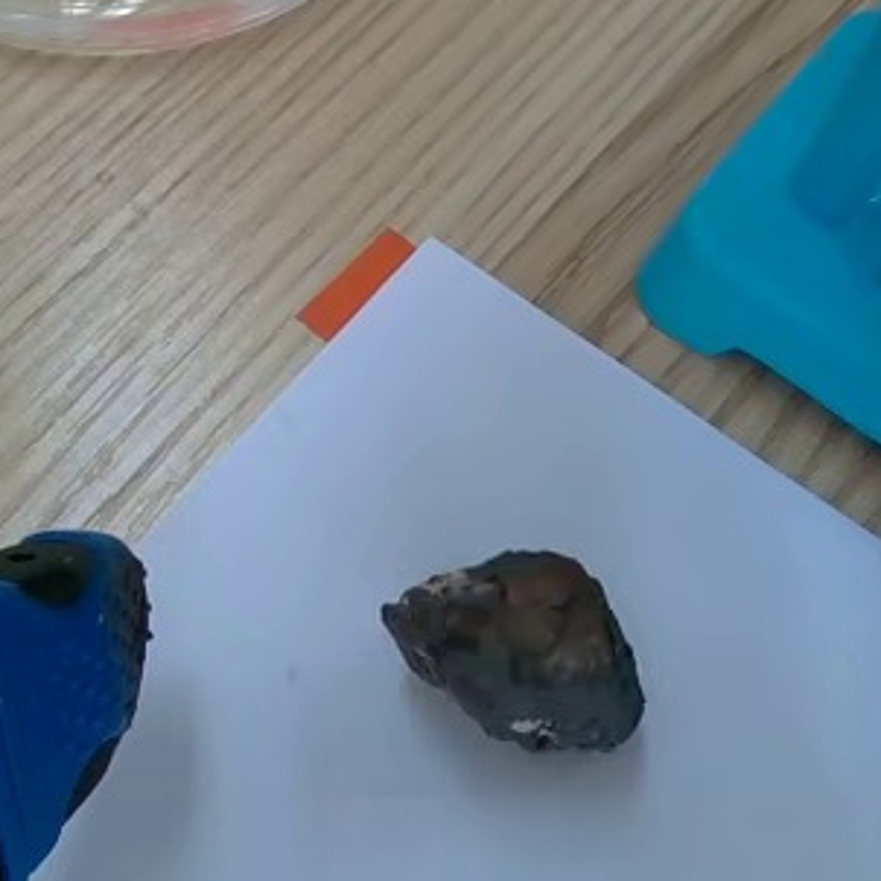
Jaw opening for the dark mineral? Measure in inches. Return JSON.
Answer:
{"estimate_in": 0.7}
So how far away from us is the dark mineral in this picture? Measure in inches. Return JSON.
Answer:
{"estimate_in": 4.4}
